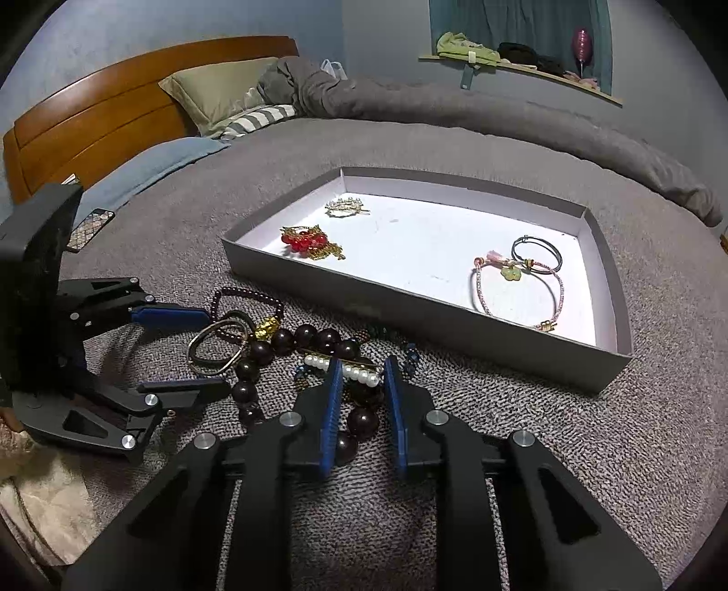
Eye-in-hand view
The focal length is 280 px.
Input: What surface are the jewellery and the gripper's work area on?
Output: They are on a bed with a grey textured cover.
Input: Camera-to-grey tray located at (x=410, y=314) range? (in cm) Answer in JSON.
Output: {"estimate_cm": 14.5}
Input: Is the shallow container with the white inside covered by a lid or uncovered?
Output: Uncovered, open on top
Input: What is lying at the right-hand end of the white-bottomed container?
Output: Two bracelets are there, one pink and one dark.
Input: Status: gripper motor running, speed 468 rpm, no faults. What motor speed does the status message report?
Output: 468 rpm
